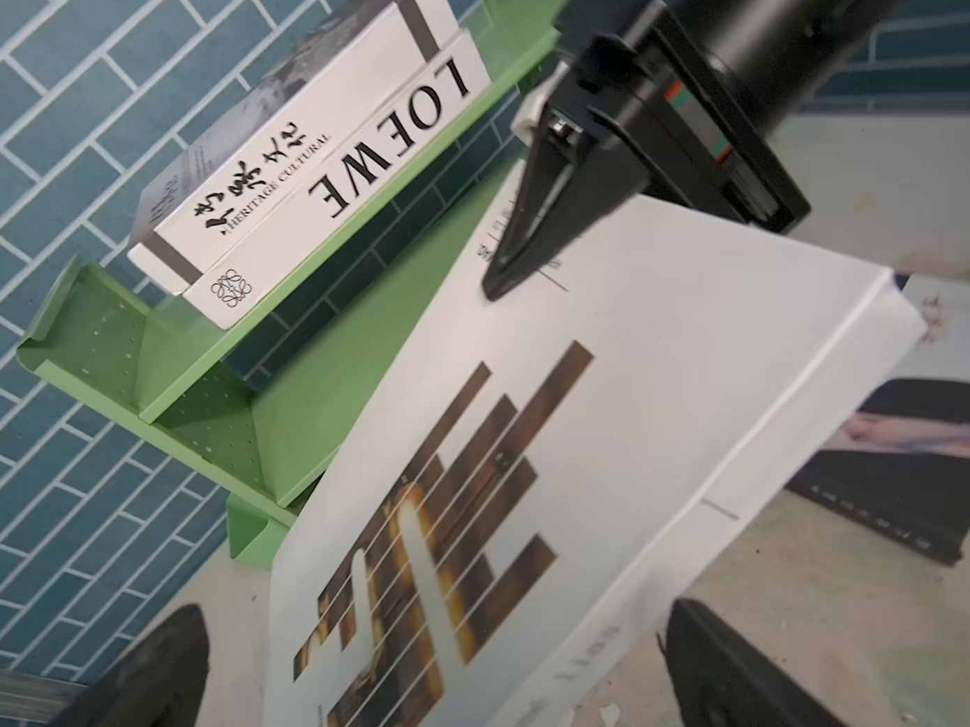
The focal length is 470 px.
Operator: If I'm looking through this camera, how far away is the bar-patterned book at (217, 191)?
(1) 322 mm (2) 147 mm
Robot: (1)
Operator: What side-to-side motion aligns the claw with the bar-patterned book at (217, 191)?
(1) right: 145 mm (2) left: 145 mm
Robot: (2)
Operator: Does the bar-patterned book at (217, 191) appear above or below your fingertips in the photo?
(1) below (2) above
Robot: (2)
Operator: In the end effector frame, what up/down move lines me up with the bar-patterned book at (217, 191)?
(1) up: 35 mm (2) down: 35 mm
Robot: (1)
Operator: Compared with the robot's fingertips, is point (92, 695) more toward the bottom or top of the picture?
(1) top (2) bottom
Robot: (2)
